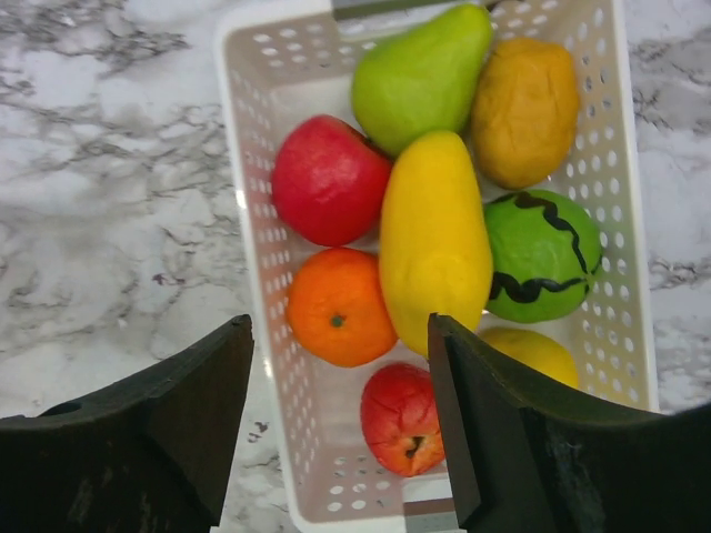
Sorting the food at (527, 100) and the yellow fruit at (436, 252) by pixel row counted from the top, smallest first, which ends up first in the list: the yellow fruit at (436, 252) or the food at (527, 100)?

the food

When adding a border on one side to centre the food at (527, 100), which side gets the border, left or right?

right

